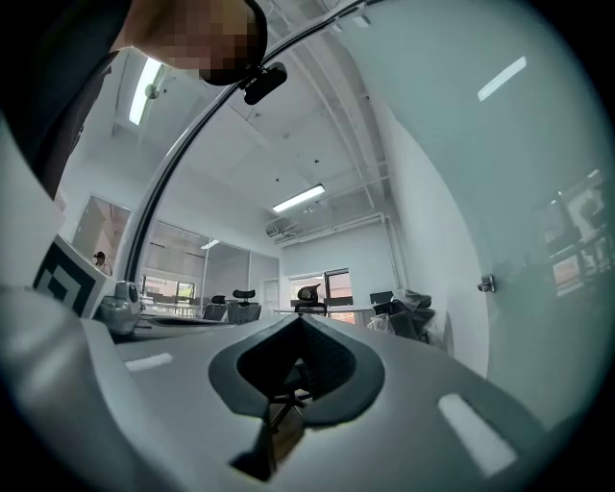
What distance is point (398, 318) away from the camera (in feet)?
4.731

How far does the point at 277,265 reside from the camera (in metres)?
4.904

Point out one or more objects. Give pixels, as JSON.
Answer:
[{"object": "handle", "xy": [486, 283]}, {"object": "door", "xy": [524, 191]}]

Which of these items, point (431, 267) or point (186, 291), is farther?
point (186, 291)

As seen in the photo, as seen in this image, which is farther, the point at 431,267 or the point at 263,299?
the point at 263,299

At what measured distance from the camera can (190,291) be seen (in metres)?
2.565

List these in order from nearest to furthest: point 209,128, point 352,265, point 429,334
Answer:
point 429,334
point 209,128
point 352,265

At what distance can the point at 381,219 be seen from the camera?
3.478 meters

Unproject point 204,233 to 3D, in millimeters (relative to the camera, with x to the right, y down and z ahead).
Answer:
(-2404, -263, 3025)

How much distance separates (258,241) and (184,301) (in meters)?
2.613

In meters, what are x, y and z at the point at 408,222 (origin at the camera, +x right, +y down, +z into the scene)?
(1.899, -0.418, 2.341)

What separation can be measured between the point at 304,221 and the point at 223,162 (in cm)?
298.9

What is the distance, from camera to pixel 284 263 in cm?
516.0

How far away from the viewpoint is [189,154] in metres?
2.267

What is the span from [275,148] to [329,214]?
2648 mm

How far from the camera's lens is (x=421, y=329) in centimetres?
131.4

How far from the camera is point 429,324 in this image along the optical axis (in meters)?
1.290

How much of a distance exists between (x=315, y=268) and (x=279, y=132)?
3.649 metres
